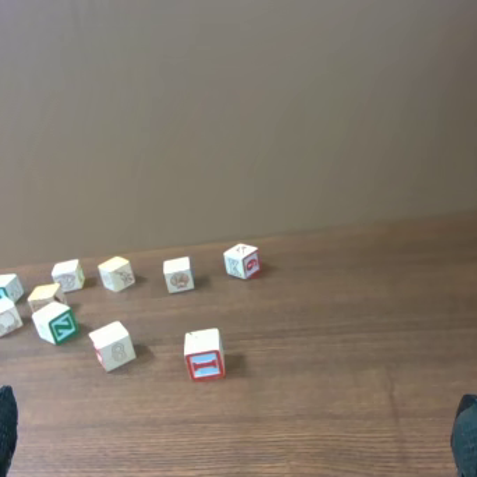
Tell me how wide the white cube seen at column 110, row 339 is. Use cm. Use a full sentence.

Width-wise, the white cube seen at column 110, row 339 comes in at 3.1 cm.

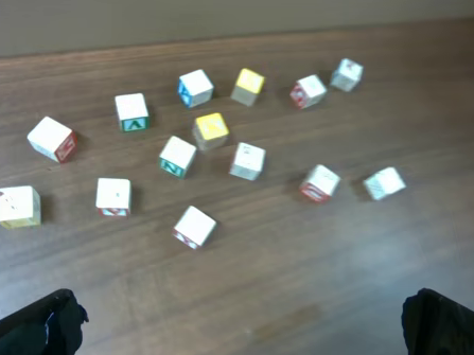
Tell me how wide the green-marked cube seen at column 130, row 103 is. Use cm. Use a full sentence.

Width-wise, the green-marked cube seen at column 130, row 103 comes in at 3.1 cm.

